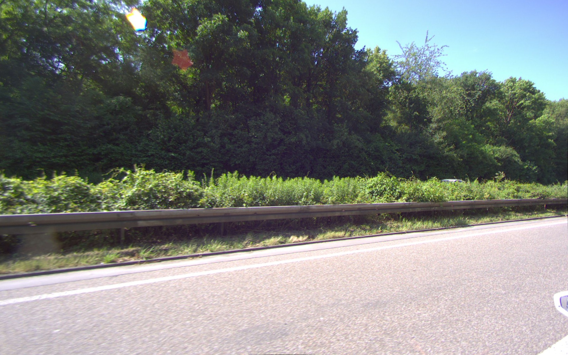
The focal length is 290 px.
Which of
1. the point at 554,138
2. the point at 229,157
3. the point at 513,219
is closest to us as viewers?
the point at 513,219

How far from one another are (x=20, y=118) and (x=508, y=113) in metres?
72.0

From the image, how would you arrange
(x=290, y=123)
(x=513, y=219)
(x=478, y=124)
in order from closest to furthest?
1. (x=513, y=219)
2. (x=290, y=123)
3. (x=478, y=124)

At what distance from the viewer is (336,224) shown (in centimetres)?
814

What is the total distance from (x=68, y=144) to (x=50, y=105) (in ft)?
9.36

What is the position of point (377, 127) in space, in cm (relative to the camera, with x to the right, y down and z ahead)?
(1259, -693, 4004)

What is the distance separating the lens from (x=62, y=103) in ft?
59.8

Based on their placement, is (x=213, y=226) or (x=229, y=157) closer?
(x=213, y=226)

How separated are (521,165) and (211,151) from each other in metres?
54.4

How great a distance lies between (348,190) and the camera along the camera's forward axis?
943 cm

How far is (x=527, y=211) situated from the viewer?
542 inches

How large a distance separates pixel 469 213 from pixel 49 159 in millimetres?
23092

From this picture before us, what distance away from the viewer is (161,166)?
21.3 meters

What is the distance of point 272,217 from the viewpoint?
24.1 ft

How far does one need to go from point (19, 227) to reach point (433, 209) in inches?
478

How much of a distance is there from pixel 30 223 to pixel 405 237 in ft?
25.5

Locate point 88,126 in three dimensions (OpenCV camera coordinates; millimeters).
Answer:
(-13375, -3429, 19686)

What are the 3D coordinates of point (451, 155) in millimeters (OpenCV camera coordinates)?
(21803, -3010, 38401)

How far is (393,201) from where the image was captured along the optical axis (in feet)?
30.1

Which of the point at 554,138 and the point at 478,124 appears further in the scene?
the point at 554,138

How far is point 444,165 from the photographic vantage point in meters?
38.5

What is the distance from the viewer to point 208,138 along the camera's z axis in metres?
23.5

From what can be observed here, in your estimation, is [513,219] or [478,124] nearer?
[513,219]
